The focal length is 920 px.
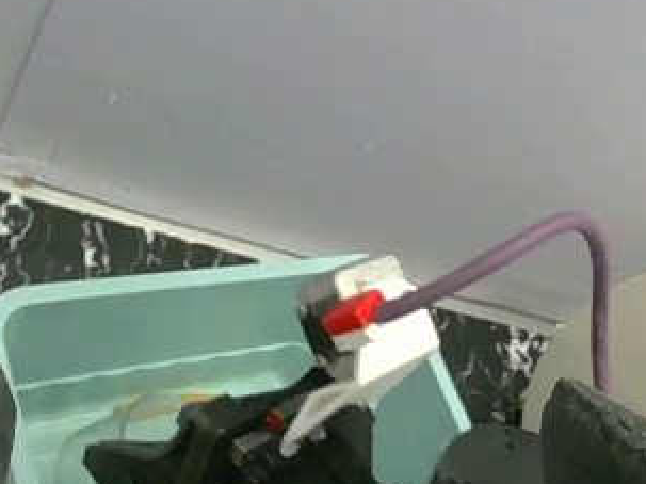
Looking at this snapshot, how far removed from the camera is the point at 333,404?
0.35 metres

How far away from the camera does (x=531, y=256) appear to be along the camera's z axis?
83.7 centimetres

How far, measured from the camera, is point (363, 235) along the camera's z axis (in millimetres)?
801

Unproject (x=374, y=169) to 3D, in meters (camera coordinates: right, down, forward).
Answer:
(0.040, -0.056, 0.732)

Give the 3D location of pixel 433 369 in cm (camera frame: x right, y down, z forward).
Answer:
(7.1, 8.3, 60.0)

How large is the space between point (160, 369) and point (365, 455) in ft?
0.90

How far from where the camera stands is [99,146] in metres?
0.69

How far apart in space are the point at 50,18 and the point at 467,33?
274mm

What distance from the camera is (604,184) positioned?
2.529 feet

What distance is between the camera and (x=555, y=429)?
14.2cm

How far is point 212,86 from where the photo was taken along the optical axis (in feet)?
2.12

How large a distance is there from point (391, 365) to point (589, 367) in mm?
426

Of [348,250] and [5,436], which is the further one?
[348,250]

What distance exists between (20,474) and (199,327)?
7.22 inches

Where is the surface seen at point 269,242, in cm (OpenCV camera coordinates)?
(-4.6, 0.1, 78.6)

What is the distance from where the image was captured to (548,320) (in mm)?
916

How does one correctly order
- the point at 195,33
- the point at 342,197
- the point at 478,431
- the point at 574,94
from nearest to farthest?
the point at 478,431 < the point at 195,33 < the point at 574,94 < the point at 342,197

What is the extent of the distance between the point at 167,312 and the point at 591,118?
0.36m

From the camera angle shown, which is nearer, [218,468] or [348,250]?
[218,468]

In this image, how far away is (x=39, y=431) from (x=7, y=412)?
1.536ft

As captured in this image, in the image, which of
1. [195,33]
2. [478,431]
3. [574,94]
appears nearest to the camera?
[478,431]

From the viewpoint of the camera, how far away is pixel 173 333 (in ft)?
1.91

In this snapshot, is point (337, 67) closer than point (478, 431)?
No
